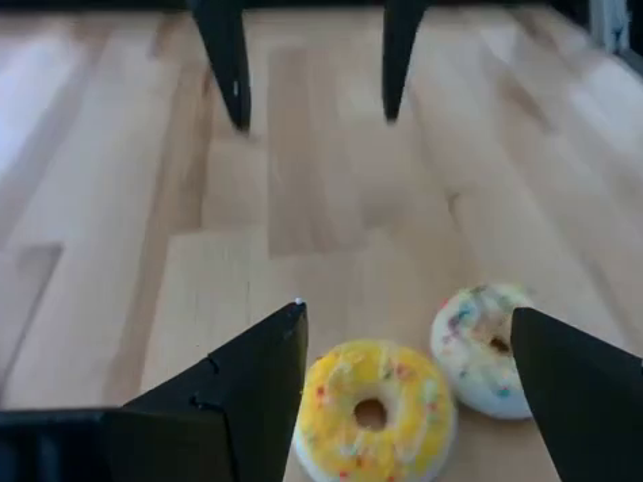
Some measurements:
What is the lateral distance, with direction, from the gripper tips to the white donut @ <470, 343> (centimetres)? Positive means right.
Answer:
2.0
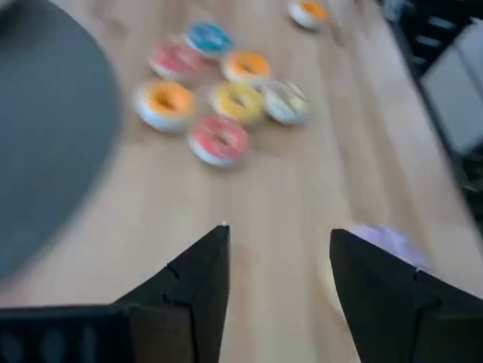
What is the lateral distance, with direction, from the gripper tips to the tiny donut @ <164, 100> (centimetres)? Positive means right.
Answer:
-8.9
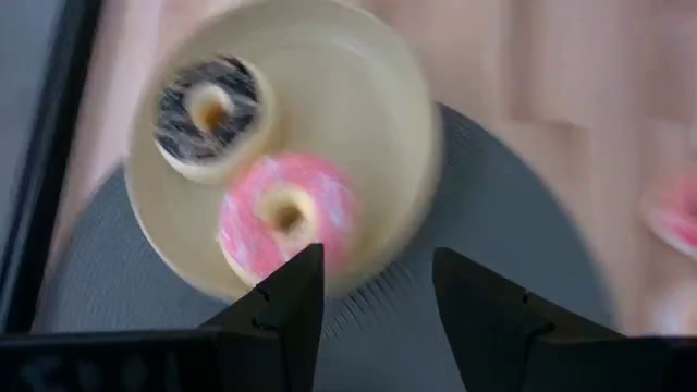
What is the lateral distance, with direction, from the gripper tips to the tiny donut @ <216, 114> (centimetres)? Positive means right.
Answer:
-9.7
